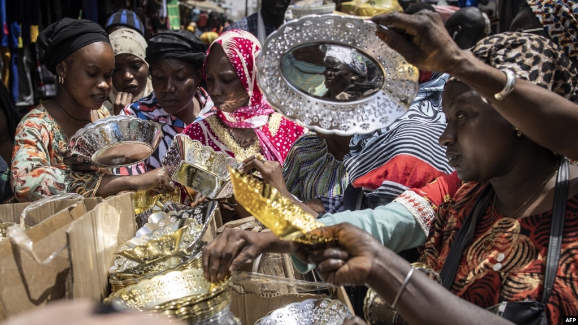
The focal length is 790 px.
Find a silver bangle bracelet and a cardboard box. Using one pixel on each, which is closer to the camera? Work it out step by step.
Silver bangle bracelet: pixel (402, 287), depth ≈ 123.7 cm
Cardboard box: pixel (98, 245), depth ≈ 141.3 cm
Compare the depths: 123.7 < 141.3
Closer: silver bangle bracelet
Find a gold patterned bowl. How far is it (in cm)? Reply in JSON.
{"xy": [166, 291], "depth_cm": 138.0}
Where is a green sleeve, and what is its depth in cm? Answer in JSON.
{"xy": [379, 226], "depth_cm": 162.9}
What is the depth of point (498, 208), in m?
1.473
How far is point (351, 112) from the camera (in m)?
1.477
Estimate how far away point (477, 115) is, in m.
1.412
